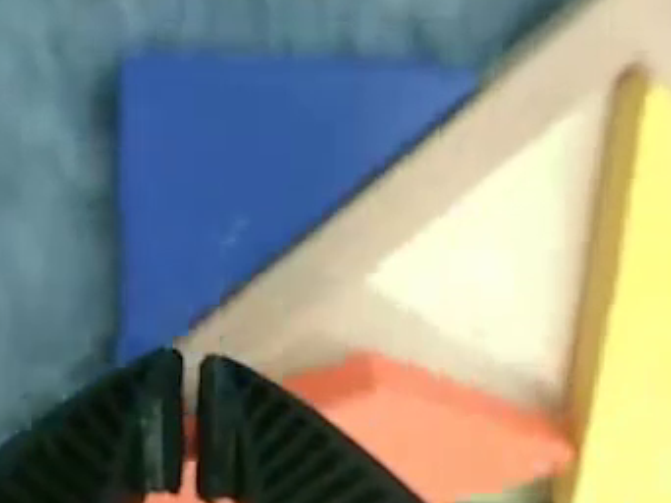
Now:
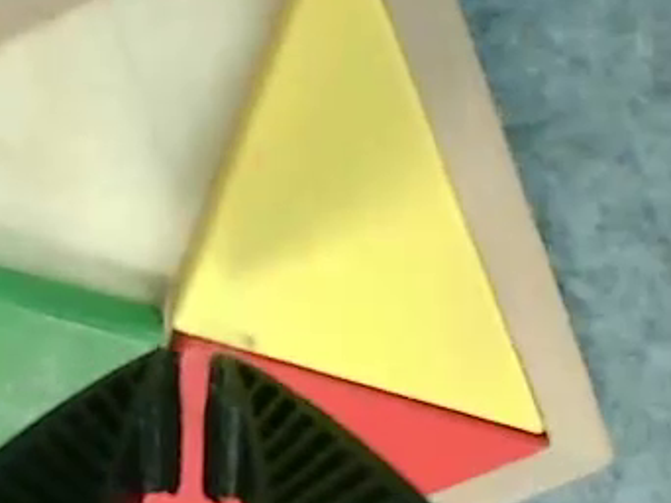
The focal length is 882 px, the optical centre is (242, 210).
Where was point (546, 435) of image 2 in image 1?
out of view
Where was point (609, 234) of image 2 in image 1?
out of view
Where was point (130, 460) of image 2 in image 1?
on the gripper
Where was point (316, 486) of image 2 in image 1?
on the gripper
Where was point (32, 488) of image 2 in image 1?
on the gripper
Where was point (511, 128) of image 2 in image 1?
out of view
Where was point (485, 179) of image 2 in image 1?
out of view
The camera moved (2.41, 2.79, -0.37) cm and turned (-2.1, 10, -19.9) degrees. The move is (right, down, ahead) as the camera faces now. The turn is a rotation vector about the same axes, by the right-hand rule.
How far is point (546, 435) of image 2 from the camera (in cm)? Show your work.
In image 1: out of view, so can't triangulate
Depth ≈ 15.3 cm
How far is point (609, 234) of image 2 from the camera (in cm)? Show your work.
In image 1: out of view, so can't triangulate
Depth ≈ 14.9 cm
